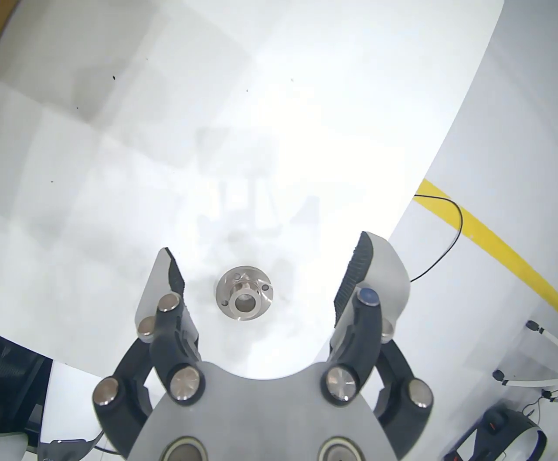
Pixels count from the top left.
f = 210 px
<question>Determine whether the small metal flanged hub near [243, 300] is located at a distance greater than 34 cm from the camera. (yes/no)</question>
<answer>no</answer>
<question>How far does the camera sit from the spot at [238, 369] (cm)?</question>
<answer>22.7 cm</answer>
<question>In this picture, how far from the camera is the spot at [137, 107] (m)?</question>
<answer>0.164 m</answer>
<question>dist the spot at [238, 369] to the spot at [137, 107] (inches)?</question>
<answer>10.5 in</answer>
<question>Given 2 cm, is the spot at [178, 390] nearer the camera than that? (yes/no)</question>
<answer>no</answer>
